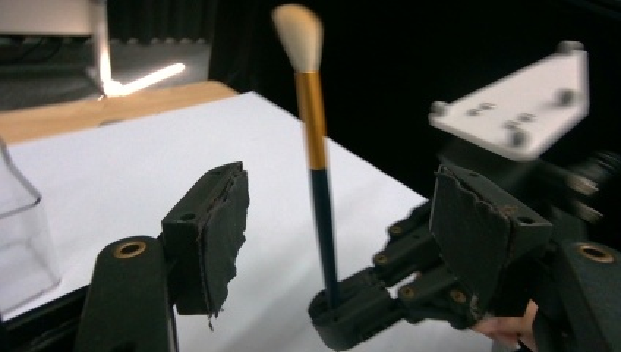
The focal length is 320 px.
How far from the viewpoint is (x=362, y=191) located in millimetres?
458

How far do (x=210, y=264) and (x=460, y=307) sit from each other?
0.369 ft

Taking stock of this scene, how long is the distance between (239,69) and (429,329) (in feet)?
4.620

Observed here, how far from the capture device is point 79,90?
58.27 inches

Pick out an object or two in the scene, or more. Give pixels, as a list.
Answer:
- handle [322,213]

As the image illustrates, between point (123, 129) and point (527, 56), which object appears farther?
point (527, 56)

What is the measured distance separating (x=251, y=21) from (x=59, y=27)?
2.685 feet

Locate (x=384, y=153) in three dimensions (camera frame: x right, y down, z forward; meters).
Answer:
(0.273, -0.085, 1.176)

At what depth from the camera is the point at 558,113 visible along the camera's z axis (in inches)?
5.00

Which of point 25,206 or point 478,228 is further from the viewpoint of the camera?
point 25,206

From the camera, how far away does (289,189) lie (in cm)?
41.0

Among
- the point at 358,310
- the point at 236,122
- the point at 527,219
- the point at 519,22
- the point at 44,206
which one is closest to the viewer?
the point at 527,219

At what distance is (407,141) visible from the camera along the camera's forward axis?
1.108m

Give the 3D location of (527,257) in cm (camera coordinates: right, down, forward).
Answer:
(4.7, 1.7, 6.8)

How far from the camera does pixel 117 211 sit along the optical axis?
304 millimetres

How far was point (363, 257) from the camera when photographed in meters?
0.357

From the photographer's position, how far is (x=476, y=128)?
0.137 meters

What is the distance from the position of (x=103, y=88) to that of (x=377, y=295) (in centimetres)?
176.4
